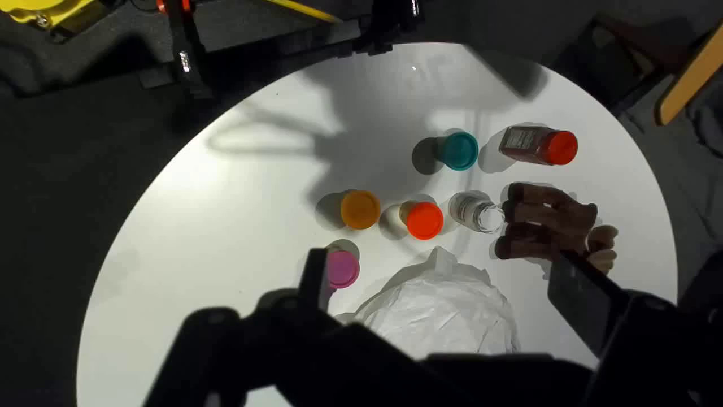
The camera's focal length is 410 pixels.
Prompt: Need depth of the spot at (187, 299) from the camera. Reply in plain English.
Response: Roughly 54.9 centimetres.

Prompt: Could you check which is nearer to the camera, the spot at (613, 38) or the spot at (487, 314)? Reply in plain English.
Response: The spot at (487, 314), I think.

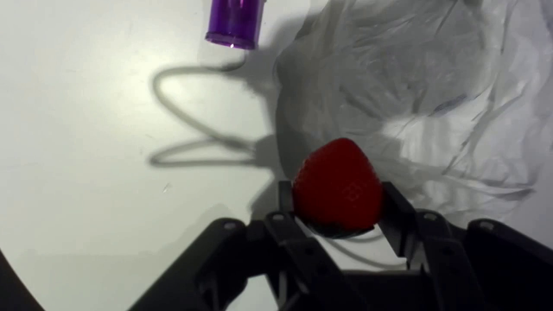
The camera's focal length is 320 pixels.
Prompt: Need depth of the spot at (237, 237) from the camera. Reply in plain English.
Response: Roughly 11.3 centimetres.

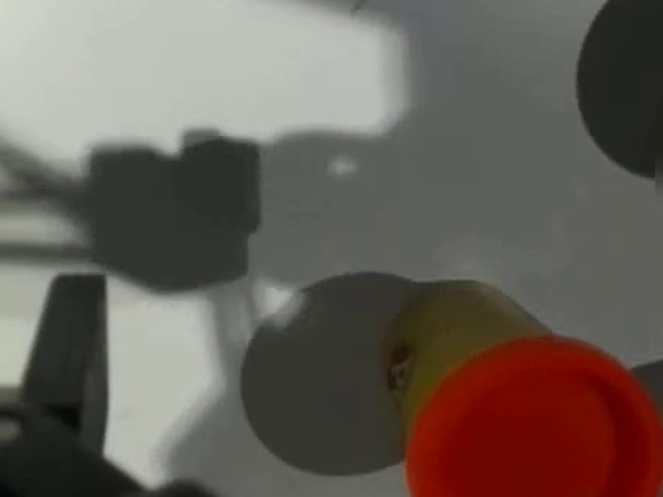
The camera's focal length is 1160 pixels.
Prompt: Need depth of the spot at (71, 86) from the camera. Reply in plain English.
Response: Roughly 24.7 centimetres.

